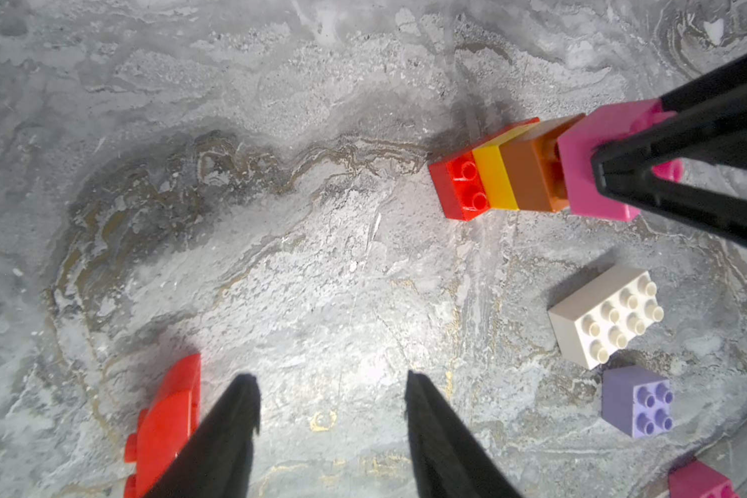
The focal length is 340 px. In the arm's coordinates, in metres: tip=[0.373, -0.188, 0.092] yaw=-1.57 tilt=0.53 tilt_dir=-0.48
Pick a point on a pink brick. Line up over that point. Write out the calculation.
Pink brick: pixel (587, 169)
Going straight down, the gripper lands at: (292, 310)
Gap right in the image ≈ 0.104 m
Gap up in the image ≈ 0.062 m
Image right, in the arm's axes = (cos(yaw), sin(yaw)) = (cos(-1.57), sin(-1.57)) = (0.001, -1.000)
Image up, in the arm's axes = (-sin(yaw), cos(yaw)) = (1.000, 0.001)
Move = gap right · image right + gap up · image up = 0.104 · (0.001, -1.000) + 0.062 · (1.000, 0.001) = (0.062, -0.104) m
Goal = tip + move = (0.373, -0.188) + (0.062, -0.104) = (0.435, -0.292) m
Distance to move = √(0.062² + (-0.104)²) = 0.121 m
Already lined up (within 0.02 m)? 0.121 ≥ 0.02, so no
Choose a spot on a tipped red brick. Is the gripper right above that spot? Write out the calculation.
Tipped red brick: pixel (168, 420)
Going straight down, the gripper lands at: (292, 310)
Gap right in the image ≈ -0.052 m
Gap up in the image ≈ -0.027 m
Image right, in the arm's axes = (cos(yaw), sin(yaw)) = (cos(-1.57), sin(-1.57)) = (0.001, -1.000)
Image up, in the arm's axes = (-sin(yaw), cos(yaw)) = (1.000, 0.001)
Move = gap right · image right + gap up · image up = -0.052 · (0.001, -1.000) + (-0.027) · (1.000, 0.001) = (-0.027, 0.052) m
Goal = tip + move = (0.373, -0.188) + (-0.027, 0.052) = (0.346, -0.136) m
Distance to move = √((-0.027)² + 0.052²) = 0.059 m
Lined up (within 0.02 m)? 0.059 ≥ 0.02, so no
